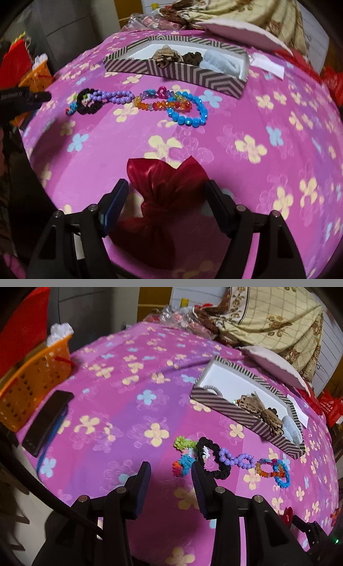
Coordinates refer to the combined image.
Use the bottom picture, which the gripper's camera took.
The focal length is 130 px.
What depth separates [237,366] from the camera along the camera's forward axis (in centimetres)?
35.3

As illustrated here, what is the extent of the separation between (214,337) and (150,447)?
34.43 inches

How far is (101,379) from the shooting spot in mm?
262

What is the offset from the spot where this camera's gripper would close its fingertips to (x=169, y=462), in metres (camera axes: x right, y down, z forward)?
(-0.003, 0.011, 0.057)

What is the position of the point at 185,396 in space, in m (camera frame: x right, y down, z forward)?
(0.029, -0.071, 0.269)

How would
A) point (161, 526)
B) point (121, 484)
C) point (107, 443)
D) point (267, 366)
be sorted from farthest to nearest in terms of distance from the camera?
point (267, 366) > point (107, 443) > point (121, 484) > point (161, 526)

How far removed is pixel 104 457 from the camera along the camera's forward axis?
0.174 metres

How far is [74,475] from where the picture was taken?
148 millimetres

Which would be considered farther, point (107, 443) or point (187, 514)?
point (107, 443)

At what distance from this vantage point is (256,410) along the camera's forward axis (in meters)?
0.260

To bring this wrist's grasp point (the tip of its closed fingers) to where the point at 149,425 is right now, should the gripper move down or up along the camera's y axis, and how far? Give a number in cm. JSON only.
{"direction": "up", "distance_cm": 4.3}

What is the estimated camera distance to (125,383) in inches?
10.09

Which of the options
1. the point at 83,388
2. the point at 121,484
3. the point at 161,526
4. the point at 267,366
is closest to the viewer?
the point at 161,526

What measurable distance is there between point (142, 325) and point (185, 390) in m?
0.552

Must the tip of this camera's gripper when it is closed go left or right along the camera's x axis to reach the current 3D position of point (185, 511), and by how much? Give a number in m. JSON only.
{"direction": "right", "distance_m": 0.019}

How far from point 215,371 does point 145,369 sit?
0.208 metres

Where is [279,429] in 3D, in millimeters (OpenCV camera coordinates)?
(216, -3, 200)

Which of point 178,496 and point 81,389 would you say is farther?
point 81,389

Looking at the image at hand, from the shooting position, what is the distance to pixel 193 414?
247mm

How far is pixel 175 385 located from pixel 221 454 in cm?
18.1

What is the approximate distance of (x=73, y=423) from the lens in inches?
7.68

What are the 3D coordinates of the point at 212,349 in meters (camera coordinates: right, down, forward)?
(0.190, -0.375, 0.500)

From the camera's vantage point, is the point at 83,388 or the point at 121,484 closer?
the point at 121,484

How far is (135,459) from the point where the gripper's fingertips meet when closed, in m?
0.073

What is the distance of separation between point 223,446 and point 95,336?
137.1 cm

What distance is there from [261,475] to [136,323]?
1588mm

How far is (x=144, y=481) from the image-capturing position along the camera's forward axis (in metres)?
0.094
